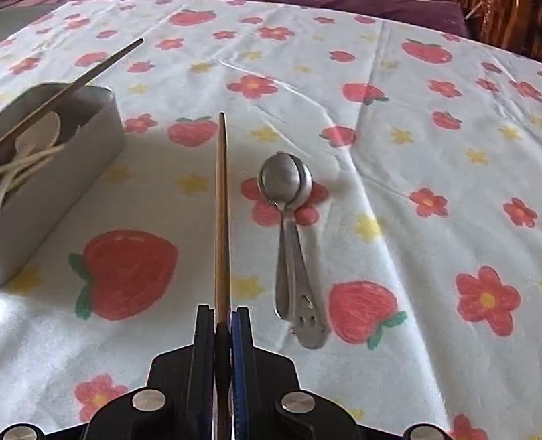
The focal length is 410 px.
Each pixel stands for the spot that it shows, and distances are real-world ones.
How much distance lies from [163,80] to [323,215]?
0.283 meters

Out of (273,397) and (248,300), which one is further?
(248,300)

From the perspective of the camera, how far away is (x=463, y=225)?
0.315 meters

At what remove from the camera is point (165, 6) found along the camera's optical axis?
2.245 ft

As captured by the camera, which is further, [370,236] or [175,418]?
[370,236]

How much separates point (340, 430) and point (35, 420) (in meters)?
0.217

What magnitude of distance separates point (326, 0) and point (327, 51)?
2.027 ft

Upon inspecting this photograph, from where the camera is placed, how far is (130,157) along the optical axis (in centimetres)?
36.7

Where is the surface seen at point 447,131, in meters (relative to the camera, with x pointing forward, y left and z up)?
(0.406, -0.190, 0.093)

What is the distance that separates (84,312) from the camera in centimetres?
25.5

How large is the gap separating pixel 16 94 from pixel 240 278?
43.4cm

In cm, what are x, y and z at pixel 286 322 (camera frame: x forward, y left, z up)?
(25.7, -1.0, -6.5)

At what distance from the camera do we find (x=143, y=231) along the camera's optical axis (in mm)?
306

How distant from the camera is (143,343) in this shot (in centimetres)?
24.2

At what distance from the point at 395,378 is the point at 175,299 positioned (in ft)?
0.494

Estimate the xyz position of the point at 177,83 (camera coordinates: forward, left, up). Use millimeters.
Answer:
(465, 109, 164)

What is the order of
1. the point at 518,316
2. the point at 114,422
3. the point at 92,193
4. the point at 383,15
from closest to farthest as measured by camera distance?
the point at 114,422, the point at 518,316, the point at 92,193, the point at 383,15

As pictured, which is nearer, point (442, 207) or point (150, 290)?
point (150, 290)

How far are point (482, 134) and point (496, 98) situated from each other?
4.23 inches

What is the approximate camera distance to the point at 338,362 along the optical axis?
238mm

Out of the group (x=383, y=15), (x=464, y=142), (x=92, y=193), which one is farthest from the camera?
(x=383, y=15)

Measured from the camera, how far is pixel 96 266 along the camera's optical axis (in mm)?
282

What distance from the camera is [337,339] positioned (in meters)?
0.249
